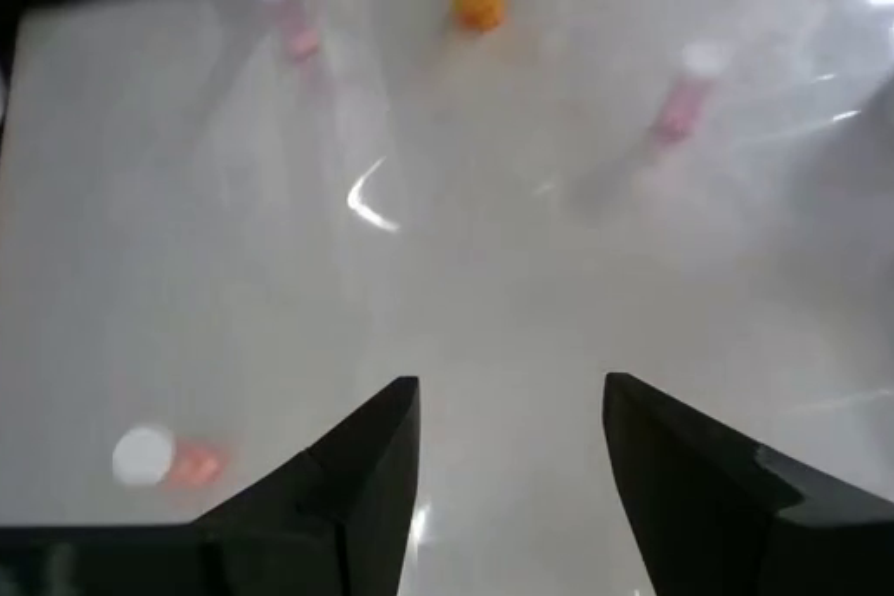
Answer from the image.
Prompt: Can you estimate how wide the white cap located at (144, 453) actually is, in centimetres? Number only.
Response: 3.6

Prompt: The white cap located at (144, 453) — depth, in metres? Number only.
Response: 0.324

